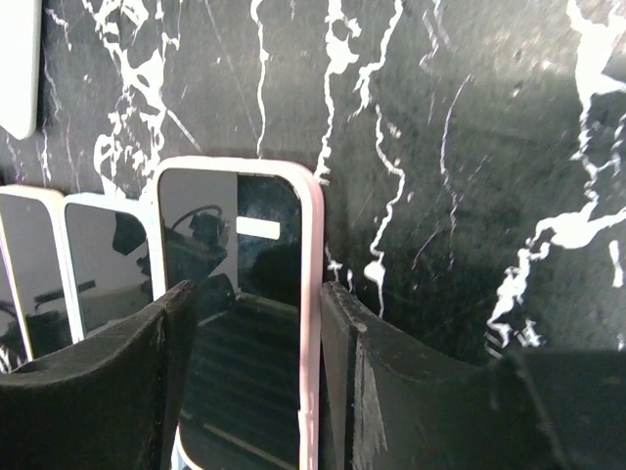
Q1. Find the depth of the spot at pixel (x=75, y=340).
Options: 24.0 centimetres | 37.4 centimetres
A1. 24.0 centimetres

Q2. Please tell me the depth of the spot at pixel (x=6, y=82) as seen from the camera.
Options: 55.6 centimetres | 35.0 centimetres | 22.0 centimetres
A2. 22.0 centimetres

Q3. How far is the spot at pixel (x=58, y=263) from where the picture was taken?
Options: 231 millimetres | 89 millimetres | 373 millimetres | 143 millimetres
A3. 231 millimetres

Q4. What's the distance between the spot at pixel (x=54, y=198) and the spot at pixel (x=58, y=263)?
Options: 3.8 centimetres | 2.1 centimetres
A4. 3.8 centimetres

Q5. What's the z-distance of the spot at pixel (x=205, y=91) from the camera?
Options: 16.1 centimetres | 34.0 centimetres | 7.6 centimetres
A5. 16.1 centimetres

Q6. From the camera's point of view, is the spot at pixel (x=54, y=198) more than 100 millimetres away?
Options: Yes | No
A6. Yes

